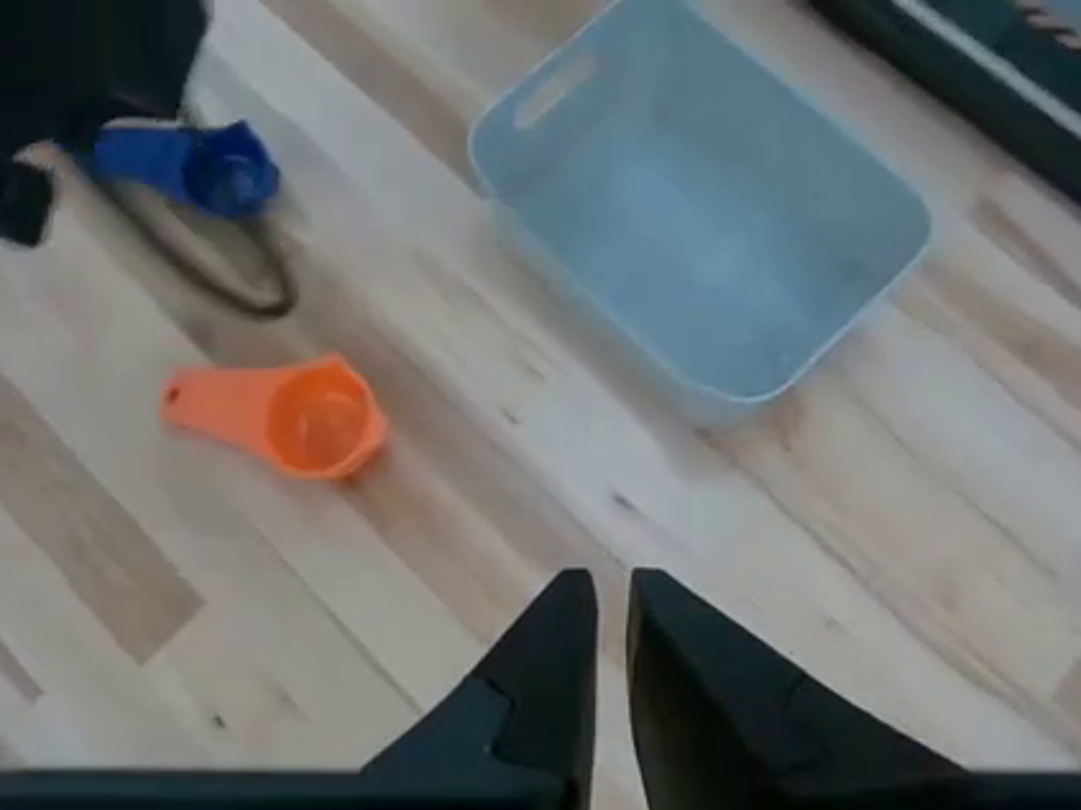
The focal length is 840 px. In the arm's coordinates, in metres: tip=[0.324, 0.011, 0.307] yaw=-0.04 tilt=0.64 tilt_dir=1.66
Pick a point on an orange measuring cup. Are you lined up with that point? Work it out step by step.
Orange measuring cup: at (295, 412)
Going straight down, the gripper lands at: (617, 680)
Gap right in the picture ≈ -0.167 m
Gap up in the picture ≈ 0.135 m
Picture right, in the arm's axes = (cos(yaw), sin(yaw)) = (cos(-0.04), sin(-0.04)) = (0.999, -0.040)
Picture up, in the arm's axes = (-sin(yaw), cos(yaw)) = (0.040, 0.999)
Move = gap right · picture right + gap up · picture up = -0.167 · (0.999, -0.040) + 0.135 · (0.040, 0.999) = (-0.161, 0.142) m
Goal = tip + move = (0.324, 0.011) + (-0.161, 0.142) = (0.163, 0.153) m
Distance to move = √((-0.161)² + 0.142²) = 0.215 m
Lined up (within 0.02 m)? 0.215 ≥ 0.02, so no
